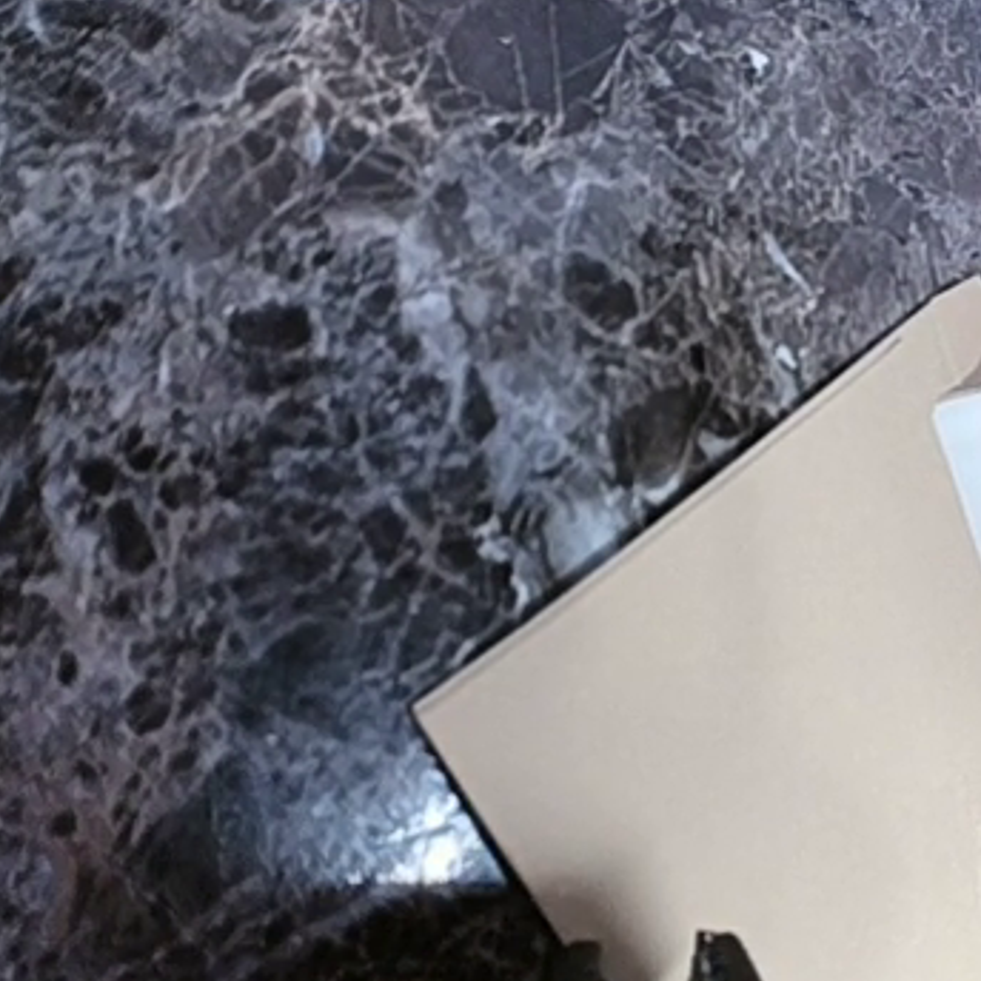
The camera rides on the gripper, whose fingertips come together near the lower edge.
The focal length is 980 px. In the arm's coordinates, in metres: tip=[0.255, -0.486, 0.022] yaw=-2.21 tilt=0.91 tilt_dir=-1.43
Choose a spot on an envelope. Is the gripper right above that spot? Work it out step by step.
Envelope: at (759, 731)
Going straight down, the gripper lands at: (614, 961)
Gap right in the image ≈ 0.024 m
Gap up in the image ≈ 0.024 m
Image right, in the arm's axes = (cos(yaw), sin(yaw)) = (cos(-2.21), sin(-2.21)) = (-0.597, -0.803)
Image up, in the arm's axes = (-sin(yaw), cos(yaw)) = (0.803, -0.597)
Move = gap right × image right + gap up × image up = 0.024 × (-0.597, -0.803) + 0.024 × (0.803, -0.597) = (0.005, -0.034) m
New position = tip + move = (0.255, -0.486) + (0.005, -0.034) = (0.260, -0.520) m
Distance to move = √(0.005² + (-0.034)²) = 0.034 m
Lined up (within 0.02 m)? 0.034 ≥ 0.02, so no
